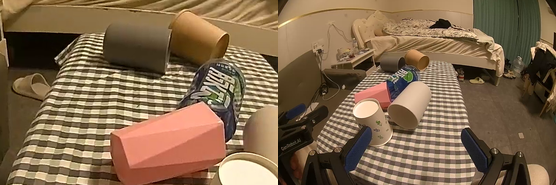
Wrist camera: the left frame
**To pick up the dark grey cup near <138, 48>, how wide is it across in inches? Roughly is fine.**
3in

**please estimate depth for the pink faceted cup near <166, 146>
(Unit: inches) Roughly is fine.**
9in

**Please, the length of the dark grey cup near <138, 48> in inches? Roughly is fine.**
4in

**Given the dark grey cup near <138, 48> and the blue-labelled bottle near <216, 89>, return the one closer to the camera.**
the blue-labelled bottle

